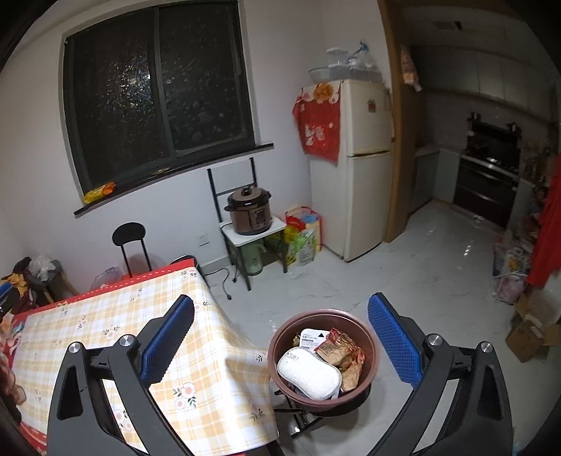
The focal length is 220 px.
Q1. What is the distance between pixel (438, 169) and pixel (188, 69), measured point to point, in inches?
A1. 118.4 in

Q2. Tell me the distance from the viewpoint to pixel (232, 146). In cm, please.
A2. 157.5 cm

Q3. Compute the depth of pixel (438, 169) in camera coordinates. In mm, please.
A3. 2214 mm

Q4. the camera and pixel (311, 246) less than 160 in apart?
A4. Yes

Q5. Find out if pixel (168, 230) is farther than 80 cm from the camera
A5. Yes

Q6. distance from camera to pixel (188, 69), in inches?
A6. 44.5 in

